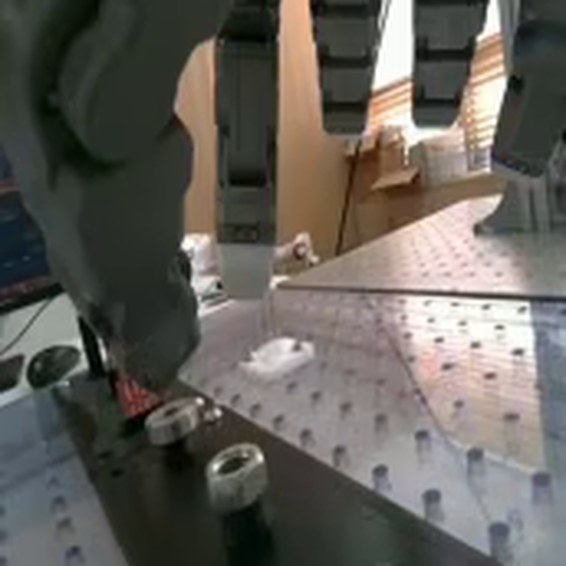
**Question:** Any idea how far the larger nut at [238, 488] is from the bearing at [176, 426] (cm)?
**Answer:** roughly 6.7 centimeters

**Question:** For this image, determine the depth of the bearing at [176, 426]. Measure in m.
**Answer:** roughly 0.200 meters

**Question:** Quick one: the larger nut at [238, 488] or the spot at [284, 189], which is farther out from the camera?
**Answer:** the spot at [284, 189]

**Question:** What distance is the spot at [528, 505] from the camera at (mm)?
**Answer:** roughly 130 millimeters

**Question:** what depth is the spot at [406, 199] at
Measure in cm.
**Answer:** roughly 309.1 centimeters

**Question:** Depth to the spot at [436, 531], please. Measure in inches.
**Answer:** roughly 4.8 inches

